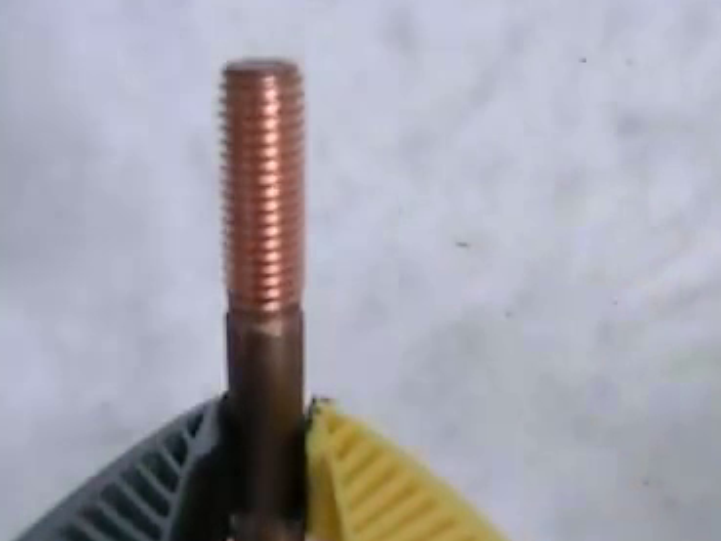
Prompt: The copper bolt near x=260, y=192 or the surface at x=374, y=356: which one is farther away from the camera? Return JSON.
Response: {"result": "surface at x=374, y=356"}

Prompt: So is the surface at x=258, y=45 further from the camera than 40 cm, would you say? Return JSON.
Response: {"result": false}

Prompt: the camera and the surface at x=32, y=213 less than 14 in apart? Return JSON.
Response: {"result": true}

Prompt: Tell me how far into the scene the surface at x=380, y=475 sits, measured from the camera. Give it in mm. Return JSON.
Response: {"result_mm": 111}

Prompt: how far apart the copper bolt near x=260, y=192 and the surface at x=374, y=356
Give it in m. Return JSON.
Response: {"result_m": 0.098}

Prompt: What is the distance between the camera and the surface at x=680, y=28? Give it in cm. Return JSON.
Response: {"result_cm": 17.0}

